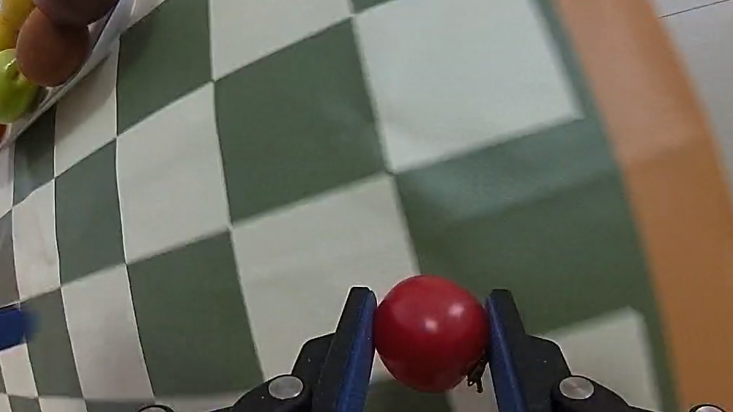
Input: What gripper opening do I need for the small red fruit at pixel [430, 324]?
Output: The small red fruit at pixel [430, 324]: about 2.9 centimetres.
